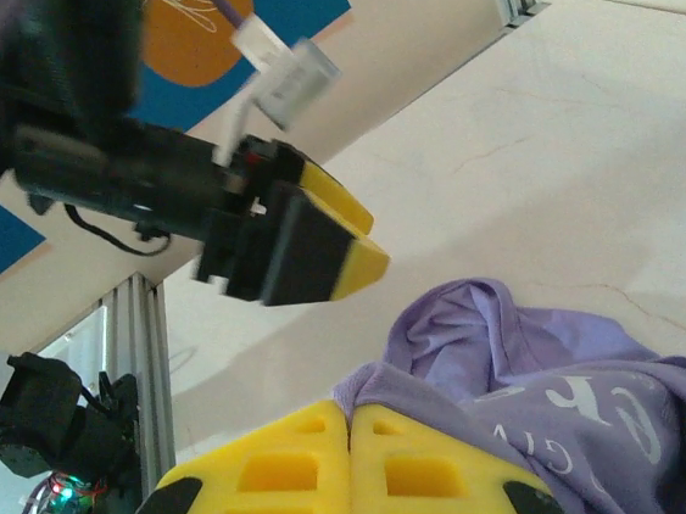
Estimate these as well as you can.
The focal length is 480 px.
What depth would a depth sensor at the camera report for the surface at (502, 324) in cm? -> 36.1 centimeters
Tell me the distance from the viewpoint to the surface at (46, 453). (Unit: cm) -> 42.6 centimeters
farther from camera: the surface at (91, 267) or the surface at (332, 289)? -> The surface at (91, 267)
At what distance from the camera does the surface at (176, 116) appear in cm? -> 64.5 centimeters
